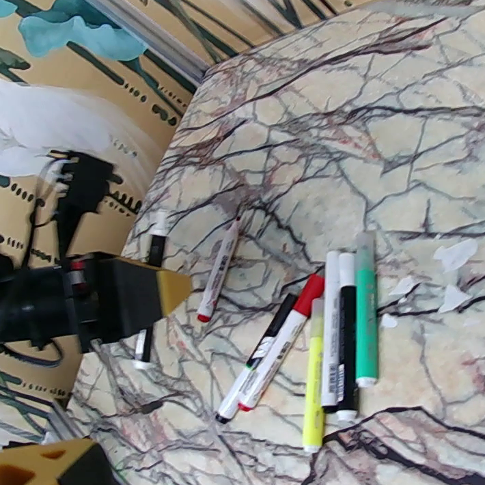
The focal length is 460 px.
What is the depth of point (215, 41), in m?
0.839
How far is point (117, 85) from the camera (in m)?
0.816
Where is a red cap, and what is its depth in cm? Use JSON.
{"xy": [315, 283], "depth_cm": 40.6}
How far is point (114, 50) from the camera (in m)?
0.809
